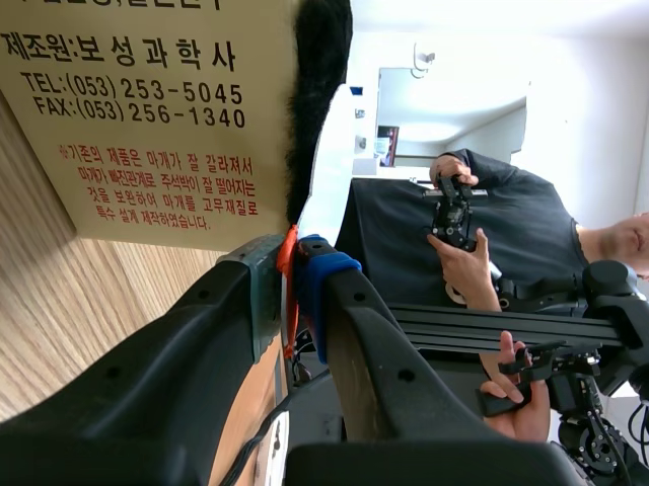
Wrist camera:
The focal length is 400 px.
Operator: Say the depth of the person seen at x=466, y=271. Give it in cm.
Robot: 77.6 centimeters.
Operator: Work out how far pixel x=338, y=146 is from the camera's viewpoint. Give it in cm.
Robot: 14.7 centimeters.
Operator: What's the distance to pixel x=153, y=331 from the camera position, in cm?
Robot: 7.2 centimeters.
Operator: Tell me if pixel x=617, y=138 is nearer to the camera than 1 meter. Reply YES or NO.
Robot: NO.
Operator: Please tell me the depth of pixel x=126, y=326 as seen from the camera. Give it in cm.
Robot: 22.5 centimeters.
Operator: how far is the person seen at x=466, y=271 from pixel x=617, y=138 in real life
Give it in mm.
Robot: 2213 millimeters.
